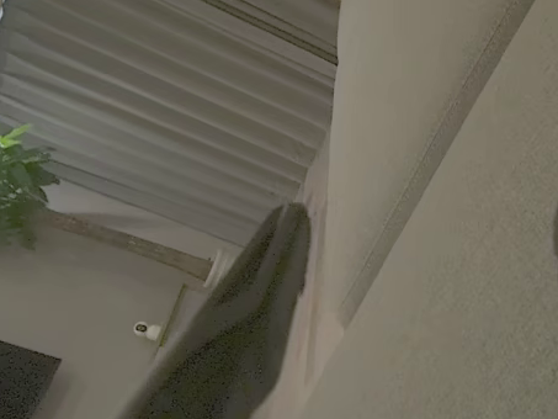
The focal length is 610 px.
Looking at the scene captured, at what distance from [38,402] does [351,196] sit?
2.63 meters

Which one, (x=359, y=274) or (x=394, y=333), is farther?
(x=359, y=274)

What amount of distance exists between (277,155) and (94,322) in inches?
61.21

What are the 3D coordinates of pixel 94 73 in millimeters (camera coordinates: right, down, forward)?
(-1157, -885, 4221)

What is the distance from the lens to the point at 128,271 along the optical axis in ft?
13.11

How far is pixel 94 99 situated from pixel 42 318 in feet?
4.96

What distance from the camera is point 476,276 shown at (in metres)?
0.31

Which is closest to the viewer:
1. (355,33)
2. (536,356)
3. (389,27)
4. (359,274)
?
(536,356)

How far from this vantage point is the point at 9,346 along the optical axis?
3220 millimetres

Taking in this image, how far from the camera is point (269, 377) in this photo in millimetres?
90

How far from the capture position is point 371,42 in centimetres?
114.0

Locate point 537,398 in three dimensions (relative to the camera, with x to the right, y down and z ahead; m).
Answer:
(0.100, 0.075, 0.226)

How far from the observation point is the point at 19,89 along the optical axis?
4348mm

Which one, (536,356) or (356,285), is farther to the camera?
(356,285)

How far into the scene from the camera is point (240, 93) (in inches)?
163.26

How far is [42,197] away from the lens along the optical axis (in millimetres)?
3826

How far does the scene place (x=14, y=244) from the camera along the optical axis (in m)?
3.87

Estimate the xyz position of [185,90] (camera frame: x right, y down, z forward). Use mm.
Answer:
(-594, -788, 4196)

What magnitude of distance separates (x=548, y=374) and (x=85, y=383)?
3309 mm

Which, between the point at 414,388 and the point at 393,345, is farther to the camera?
the point at 393,345

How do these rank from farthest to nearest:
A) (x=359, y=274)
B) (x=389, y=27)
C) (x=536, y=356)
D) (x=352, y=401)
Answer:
(x=389, y=27) > (x=359, y=274) > (x=352, y=401) > (x=536, y=356)

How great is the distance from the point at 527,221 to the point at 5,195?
3767 millimetres

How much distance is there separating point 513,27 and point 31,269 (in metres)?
3.58
